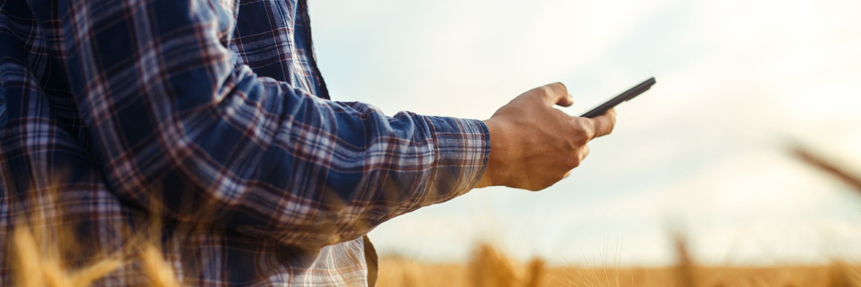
Prompt: Need depth of the shirt cuff from the camera.
1: 69.9cm
2: 45.7cm
3: 29.9cm
Response: 1

